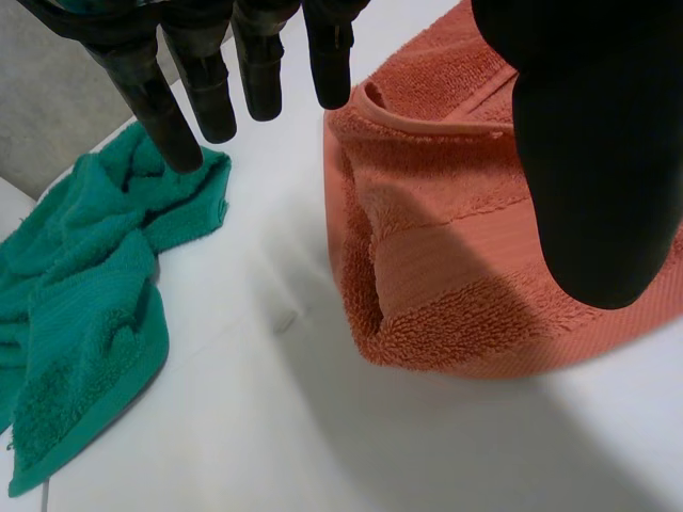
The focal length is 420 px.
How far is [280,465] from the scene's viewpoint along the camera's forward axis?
0.19 meters

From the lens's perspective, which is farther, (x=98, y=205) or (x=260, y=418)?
(x=98, y=205)

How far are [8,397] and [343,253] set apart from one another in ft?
0.95

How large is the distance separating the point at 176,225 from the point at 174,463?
179 mm

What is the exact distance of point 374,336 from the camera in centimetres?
16.6

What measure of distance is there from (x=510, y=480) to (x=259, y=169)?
0.28 metres

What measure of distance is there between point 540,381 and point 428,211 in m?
0.08

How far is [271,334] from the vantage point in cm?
24.1

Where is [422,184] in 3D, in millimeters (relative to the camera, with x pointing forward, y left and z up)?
(205, -39, 37)

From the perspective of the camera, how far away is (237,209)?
1.070ft

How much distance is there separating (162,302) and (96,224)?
0.10 metres

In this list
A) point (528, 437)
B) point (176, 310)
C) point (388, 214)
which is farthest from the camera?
point (176, 310)

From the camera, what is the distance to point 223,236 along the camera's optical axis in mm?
313

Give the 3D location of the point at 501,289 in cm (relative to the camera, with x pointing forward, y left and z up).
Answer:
(15.7, -6.0, -1.1)

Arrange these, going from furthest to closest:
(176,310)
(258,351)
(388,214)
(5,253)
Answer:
(5,253) > (176,310) > (258,351) > (388,214)

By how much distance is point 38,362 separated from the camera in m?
0.27

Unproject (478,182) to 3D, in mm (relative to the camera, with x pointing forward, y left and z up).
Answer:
(199, -65, 37)

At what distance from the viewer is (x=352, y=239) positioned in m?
0.22

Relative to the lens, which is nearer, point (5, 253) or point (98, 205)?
point (98, 205)

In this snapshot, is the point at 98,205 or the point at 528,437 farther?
the point at 98,205

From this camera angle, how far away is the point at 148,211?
0.36 metres

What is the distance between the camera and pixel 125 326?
10.43 inches

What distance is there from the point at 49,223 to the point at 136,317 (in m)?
0.23
